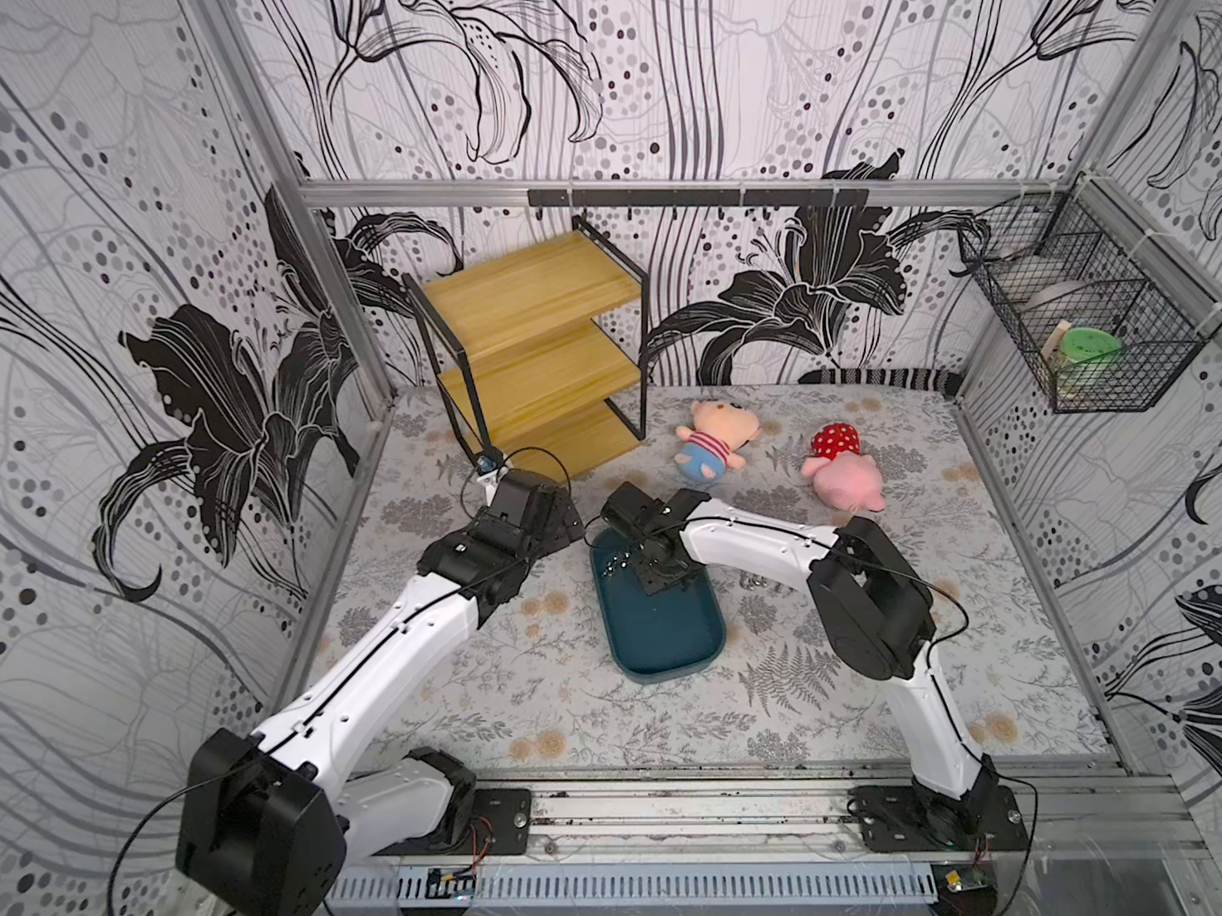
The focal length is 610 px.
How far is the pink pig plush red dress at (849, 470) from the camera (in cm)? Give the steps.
Opposite edges: (812, 433), (886, 507)
Actual size ≈ 18.5 cm
Size in pixels = √((886 - 812)² + (507 - 433)²) = 105 px
Distance = focal length · actual size / size in pixels = 610 · 18.5 / 105 = 107.5 cm
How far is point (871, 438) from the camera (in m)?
1.152
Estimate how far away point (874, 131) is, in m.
0.888
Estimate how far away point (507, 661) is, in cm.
88.8
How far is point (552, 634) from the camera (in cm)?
91.6
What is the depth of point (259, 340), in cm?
87.0
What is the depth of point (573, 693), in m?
0.858
